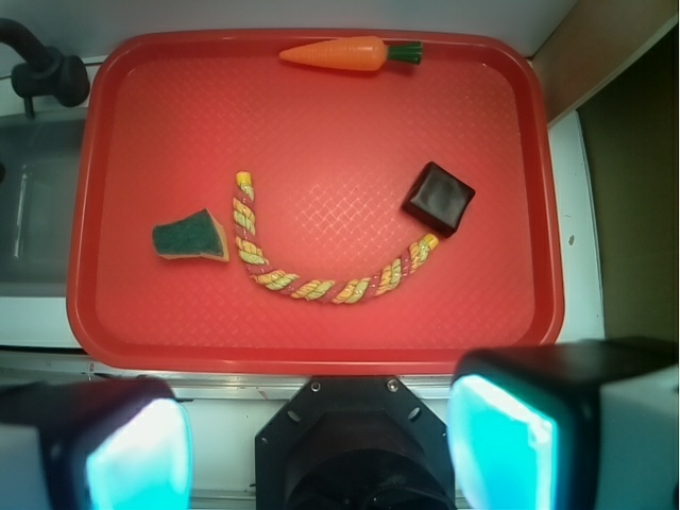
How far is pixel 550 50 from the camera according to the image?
29.8 centimetres

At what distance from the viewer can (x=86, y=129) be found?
0.288m

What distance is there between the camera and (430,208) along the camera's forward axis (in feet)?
0.928

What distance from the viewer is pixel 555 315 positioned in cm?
28.4

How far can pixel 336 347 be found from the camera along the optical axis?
0.284m

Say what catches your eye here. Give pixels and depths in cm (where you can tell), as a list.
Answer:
- green sponge [189, 235]: 26.4 cm
- braided rope [318, 285]

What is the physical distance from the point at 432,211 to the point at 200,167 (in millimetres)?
199

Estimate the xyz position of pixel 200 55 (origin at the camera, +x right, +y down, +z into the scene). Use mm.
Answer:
(-112, -187, 309)

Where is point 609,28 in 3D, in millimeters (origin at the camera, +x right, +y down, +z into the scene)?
(209, -170, 224)

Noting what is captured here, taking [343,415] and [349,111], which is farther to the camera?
[349,111]

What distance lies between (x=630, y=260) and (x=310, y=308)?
0.274 metres

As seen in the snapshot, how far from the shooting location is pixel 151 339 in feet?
0.916

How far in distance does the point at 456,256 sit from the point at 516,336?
0.085 metres

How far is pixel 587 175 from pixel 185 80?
38.2 centimetres

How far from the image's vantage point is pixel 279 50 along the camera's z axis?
31.0 cm

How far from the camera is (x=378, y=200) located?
29.9cm

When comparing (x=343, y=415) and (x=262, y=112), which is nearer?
(x=343, y=415)

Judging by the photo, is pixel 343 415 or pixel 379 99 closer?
pixel 343 415
